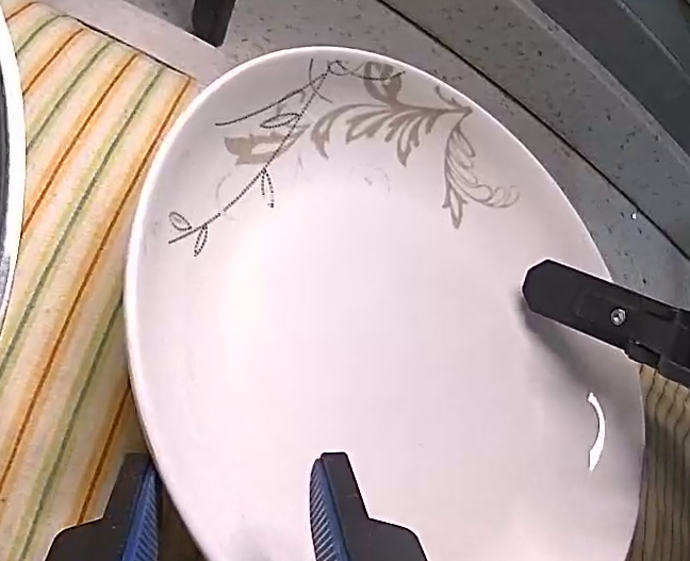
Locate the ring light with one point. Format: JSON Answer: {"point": null}
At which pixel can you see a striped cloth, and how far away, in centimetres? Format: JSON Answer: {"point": [81, 191], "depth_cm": 15}
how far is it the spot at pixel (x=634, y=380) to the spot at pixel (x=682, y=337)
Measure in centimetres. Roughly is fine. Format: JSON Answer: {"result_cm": 6}
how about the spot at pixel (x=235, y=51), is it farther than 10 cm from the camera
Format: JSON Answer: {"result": true}
